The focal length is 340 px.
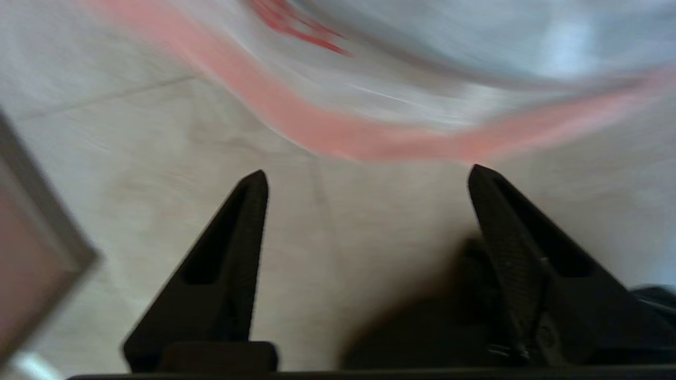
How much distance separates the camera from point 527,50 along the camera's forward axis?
41.9 cm

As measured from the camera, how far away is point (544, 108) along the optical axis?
0.45 m

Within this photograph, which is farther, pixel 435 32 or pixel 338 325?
pixel 338 325

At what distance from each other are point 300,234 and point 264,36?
9.75 inches

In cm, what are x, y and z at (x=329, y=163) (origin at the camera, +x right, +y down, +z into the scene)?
(-1.1, -3.9, 43.5)

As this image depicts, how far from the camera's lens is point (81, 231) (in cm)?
42.4

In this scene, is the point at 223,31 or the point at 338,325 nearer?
the point at 223,31

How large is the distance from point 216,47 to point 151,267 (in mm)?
295

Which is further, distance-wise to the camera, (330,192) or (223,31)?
(330,192)

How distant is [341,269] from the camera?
503 millimetres

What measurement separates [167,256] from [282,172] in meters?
0.19

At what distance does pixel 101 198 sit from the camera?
1.346 ft

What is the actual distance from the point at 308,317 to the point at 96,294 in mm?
293

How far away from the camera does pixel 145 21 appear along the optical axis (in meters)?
0.34

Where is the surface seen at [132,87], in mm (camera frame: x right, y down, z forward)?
(-220, -114, 367)

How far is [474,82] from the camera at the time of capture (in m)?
0.42

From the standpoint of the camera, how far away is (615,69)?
0.45 meters

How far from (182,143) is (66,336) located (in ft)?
1.11

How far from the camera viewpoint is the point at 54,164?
387 mm

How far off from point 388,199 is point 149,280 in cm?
34.2

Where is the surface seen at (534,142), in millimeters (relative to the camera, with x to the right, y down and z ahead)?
(271, -72, 472)
